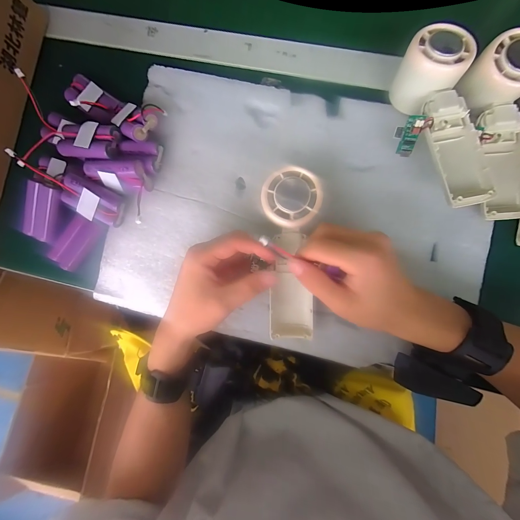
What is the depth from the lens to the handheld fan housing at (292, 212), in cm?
24.7
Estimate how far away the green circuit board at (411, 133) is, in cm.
24.9
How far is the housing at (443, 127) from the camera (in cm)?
25.2
